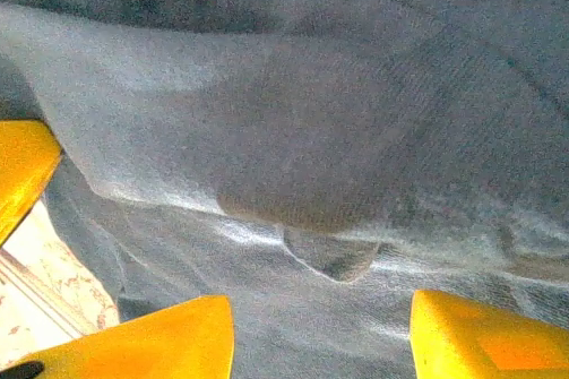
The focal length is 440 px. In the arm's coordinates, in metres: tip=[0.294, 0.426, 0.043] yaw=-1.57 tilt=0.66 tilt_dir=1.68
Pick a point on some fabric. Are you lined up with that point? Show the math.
Fabric: pixel (329, 95)
Spot straight below the gripper: (371, 260)
Gap right in the picture ≈ -0.009 m
Gap up in the picture ≈ 0.042 m
Picture right, in the arm's axes = (cos(yaw), sin(yaw)) = (cos(-1.57), sin(-1.57)) = (0.001, -1.000)
Picture up, in the arm's axes = (-sin(yaw), cos(yaw)) = (1.000, 0.001)
Move = gap right × picture right + gap up × picture up = -0.009 × (0.001, -1.000) + 0.042 × (1.000, 0.001) = (0.042, 0.009) m
Target = tip + move = (0.294, 0.426) + (0.042, 0.009) = (0.336, 0.435) m
Length of the move = √(0.042² + 0.009²) = 0.043 m
Lined up (within 0.02 m)? 0.043 ≥ 0.02, so no
